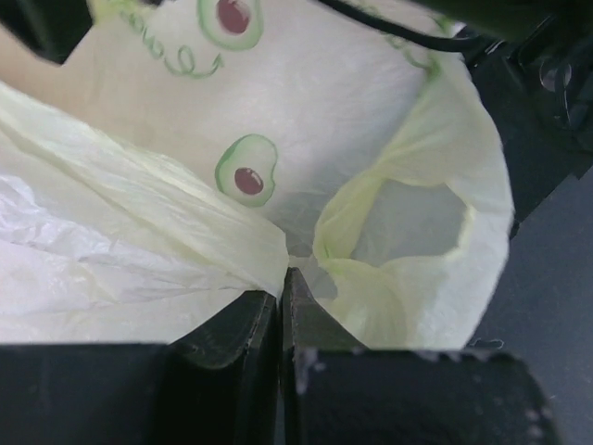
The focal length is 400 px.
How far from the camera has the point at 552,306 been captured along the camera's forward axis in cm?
37.7

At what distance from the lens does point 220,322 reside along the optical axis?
3.54 inches

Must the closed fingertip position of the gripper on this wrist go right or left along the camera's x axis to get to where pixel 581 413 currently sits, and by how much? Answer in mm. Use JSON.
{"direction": "right", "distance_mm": 297}

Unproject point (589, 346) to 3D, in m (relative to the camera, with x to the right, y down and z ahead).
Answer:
(0.292, 0.123, 0.392)

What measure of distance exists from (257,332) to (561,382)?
431mm

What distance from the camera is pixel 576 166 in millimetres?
358

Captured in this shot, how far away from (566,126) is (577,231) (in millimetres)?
98

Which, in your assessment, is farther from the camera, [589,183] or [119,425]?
[589,183]

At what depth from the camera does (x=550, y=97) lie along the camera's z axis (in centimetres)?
34.3

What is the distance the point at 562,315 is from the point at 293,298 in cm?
38.2

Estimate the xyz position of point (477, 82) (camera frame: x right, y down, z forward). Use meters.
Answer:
(0.151, -0.117, 0.333)

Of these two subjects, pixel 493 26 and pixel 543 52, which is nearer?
pixel 493 26

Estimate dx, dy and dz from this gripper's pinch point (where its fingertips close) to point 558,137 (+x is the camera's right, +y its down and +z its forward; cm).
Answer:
(23.6, -9.4, 20.2)

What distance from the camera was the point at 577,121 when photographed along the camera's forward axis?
0.351m

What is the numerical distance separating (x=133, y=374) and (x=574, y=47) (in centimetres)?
42.8

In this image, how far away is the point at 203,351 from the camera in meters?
0.072

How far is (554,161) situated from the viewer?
354 mm

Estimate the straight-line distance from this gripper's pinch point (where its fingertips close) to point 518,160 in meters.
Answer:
0.288

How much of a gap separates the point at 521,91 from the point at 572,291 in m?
0.196

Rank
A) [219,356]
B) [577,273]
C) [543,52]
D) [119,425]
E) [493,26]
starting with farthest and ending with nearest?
1. [577,273]
2. [543,52]
3. [493,26]
4. [219,356]
5. [119,425]

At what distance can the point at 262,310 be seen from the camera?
0.100 meters

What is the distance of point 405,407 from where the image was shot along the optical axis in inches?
1.17

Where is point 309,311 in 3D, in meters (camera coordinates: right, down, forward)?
(0.003, 0.022, 0.098)

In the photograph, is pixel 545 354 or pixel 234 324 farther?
pixel 545 354

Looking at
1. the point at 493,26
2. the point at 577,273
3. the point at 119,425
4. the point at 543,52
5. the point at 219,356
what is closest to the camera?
the point at 119,425

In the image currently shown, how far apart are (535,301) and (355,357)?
0.409m

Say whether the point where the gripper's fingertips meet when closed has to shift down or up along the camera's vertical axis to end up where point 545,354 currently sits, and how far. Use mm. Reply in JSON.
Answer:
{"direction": "down", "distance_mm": 109}
